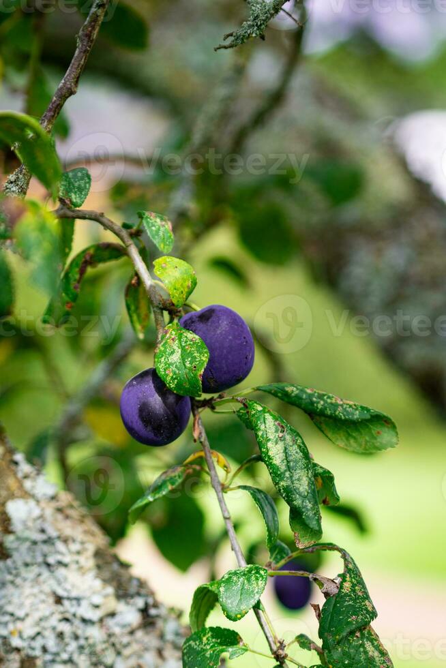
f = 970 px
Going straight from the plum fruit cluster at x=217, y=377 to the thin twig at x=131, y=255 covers 5.8 cm.
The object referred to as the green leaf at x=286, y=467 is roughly 5.3 cm long.
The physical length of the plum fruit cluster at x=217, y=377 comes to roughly 6.2 cm.
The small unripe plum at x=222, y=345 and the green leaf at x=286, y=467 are 5.9 cm apart.
